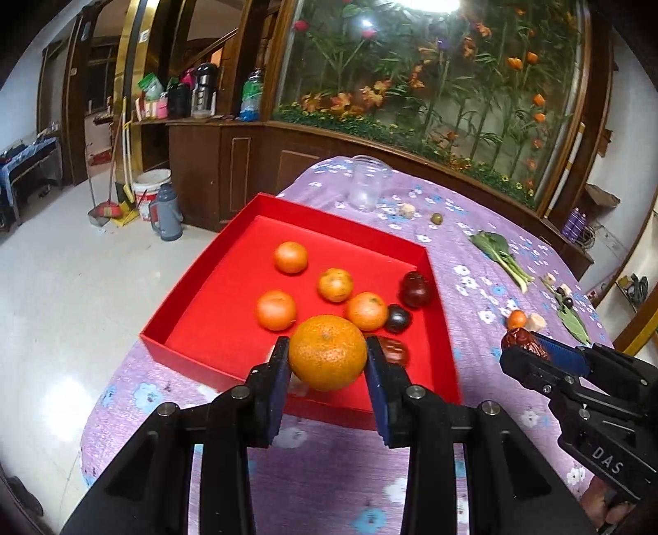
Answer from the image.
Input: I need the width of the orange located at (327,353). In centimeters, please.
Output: Roughly 3.4 cm.
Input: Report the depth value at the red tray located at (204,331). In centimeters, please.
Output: Estimated at 18.4 cm.
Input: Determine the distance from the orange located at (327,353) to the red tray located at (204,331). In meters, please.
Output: I'd say 0.132 m.
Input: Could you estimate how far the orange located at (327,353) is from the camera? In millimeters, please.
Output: Roughly 99 mm.
